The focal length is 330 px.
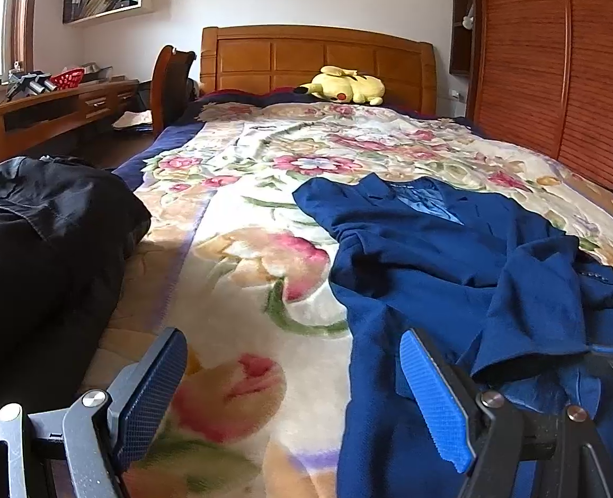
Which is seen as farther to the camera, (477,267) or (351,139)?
(351,139)

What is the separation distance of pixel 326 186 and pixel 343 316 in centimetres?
24.7

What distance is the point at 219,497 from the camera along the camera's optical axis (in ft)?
0.450

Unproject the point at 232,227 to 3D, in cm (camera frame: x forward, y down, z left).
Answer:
(43.8, -3.0, 10.1)

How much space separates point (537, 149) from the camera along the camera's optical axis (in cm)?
114.7

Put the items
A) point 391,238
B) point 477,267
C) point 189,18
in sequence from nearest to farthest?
point 477,267 < point 391,238 < point 189,18

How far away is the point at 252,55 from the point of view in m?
1.618

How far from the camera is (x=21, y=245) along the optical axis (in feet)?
0.474

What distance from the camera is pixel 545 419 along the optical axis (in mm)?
63

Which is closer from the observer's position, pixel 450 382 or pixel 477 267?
pixel 450 382

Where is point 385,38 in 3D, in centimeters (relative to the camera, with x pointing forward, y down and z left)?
(167.5, -129.0, -50.2)

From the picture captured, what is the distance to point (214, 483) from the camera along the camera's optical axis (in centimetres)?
14.4

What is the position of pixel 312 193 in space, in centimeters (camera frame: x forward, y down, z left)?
(47.6, -8.1, -0.9)

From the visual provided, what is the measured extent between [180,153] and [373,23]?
1.629 m

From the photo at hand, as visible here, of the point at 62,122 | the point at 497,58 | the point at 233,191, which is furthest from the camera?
the point at 497,58

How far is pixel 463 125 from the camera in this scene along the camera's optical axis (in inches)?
62.41

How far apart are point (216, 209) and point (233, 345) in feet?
0.930

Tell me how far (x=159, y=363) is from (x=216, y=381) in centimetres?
14.5

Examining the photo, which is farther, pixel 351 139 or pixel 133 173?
pixel 351 139

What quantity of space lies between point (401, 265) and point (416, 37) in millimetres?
2062

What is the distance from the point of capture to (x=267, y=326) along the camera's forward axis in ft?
0.913

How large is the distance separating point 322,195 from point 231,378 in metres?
0.315

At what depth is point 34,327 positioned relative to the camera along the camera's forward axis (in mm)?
149
